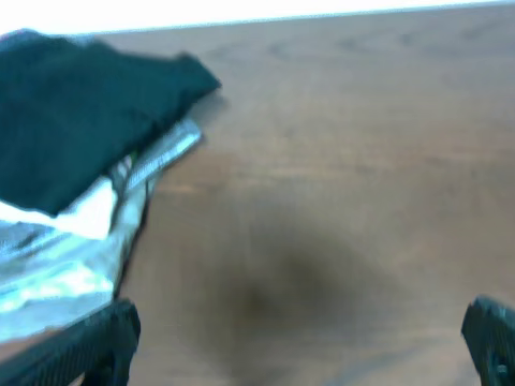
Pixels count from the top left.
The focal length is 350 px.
> The black garment at (65, 105): lateral and vertical shift needed to align the TCP?
A. right 19.8cm, up 1.1cm B. left 19.8cm, up 1.1cm
B
> Along the approach direction, how far must the gripper still advance to reach the black garment at (65, 105)?
A. 22.0cm B. 13.2cm
A
